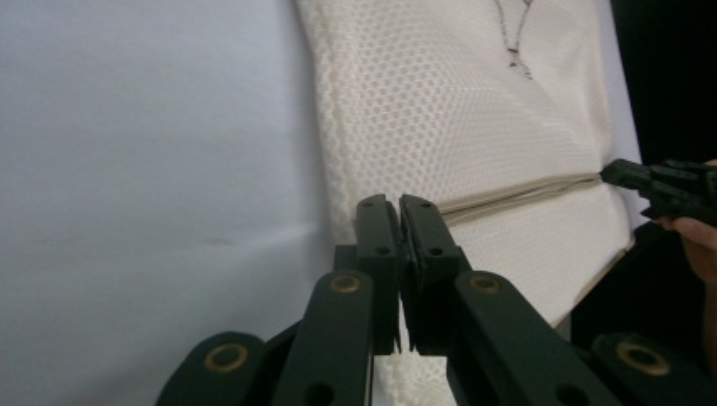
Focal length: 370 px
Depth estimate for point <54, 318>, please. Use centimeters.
Somewhere near 8.7 centimeters.
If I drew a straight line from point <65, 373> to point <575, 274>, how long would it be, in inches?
12.9 inches or so.
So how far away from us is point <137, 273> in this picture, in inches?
Looks like 3.9 inches.
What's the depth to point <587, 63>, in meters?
Approximately 0.396 meters.
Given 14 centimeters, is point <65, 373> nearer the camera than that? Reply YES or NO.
YES
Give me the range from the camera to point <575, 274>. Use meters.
I'd say 0.299 meters.
